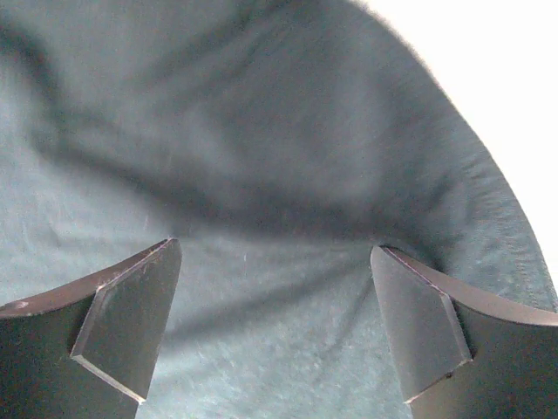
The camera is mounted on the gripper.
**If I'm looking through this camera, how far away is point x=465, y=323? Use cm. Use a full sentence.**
Point x=465, y=323 has a depth from the camera of 7.6 cm.

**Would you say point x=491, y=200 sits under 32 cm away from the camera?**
yes

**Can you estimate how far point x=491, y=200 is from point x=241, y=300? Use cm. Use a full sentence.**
The actual distance between point x=241, y=300 and point x=491, y=200 is close to 12.2 cm.

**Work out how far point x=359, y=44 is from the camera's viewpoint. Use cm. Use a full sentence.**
The distance from the camera to point x=359, y=44 is 11.4 cm.

